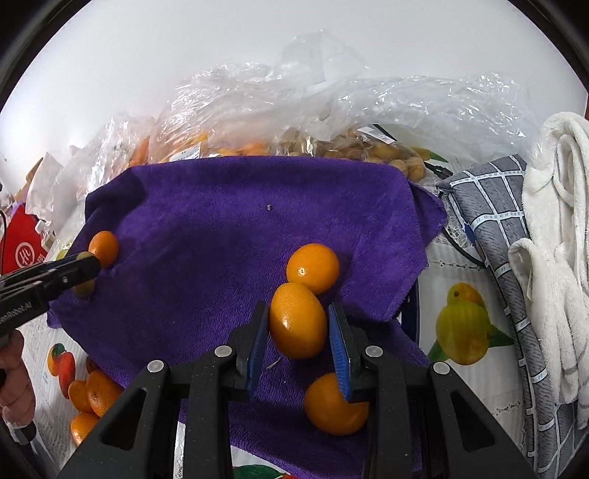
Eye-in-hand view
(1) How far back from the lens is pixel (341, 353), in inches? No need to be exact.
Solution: It's about 3 in away.
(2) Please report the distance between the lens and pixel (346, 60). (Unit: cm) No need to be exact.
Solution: Roughly 15 cm from the viewpoint.
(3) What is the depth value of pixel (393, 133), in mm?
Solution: 207 mm.
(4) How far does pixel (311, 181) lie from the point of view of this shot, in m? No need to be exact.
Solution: I'd say 0.19 m.
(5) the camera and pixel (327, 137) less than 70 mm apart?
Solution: no
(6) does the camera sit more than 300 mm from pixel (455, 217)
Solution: no
